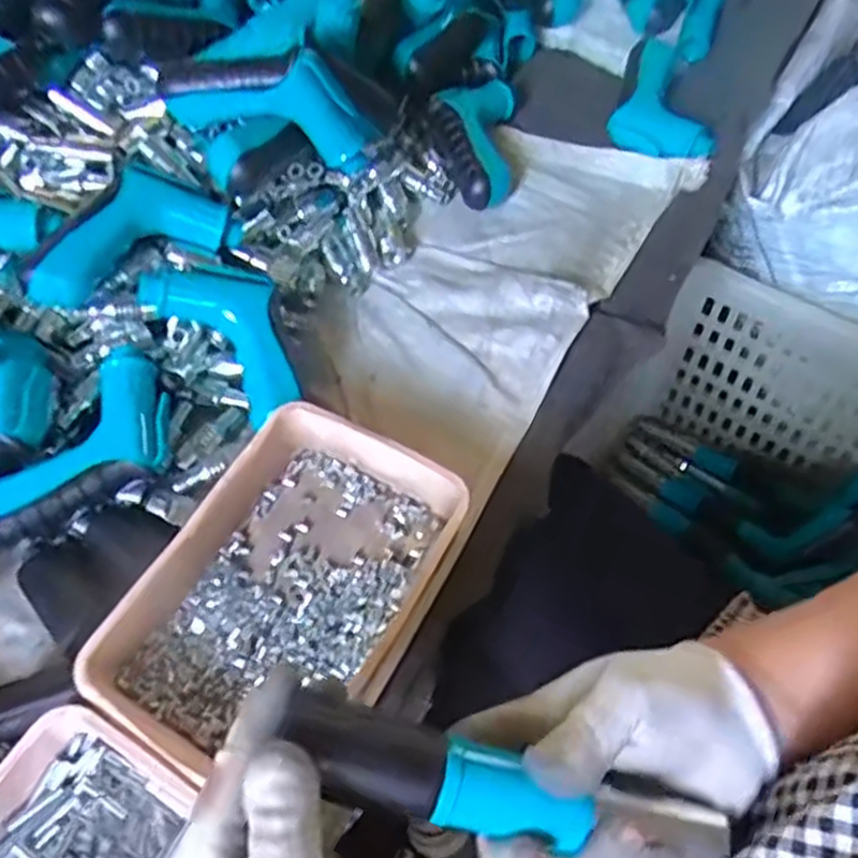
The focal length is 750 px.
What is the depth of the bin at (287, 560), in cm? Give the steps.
Opposite edges: (407, 447), (159, 756)
Real span ≈ 22.3 cm
Apparent span = √((407 − 159)² + (756 − 447)²) = 396 px
Distance from the camera = focal length × real span ÷ apparent span = 750 × 22.3 ÷ 396 = 42.2 cm
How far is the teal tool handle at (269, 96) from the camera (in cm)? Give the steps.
Opposite edges: (165, 81), (374, 139)
Real span ≈ 15.0 cm
Apparent span = √((374 − 165)² + (139 − 81)²) = 217 px
Distance from the camera = focal length × real span ÷ apparent span = 750 × 15.0 ÷ 217 = 51.8 cm
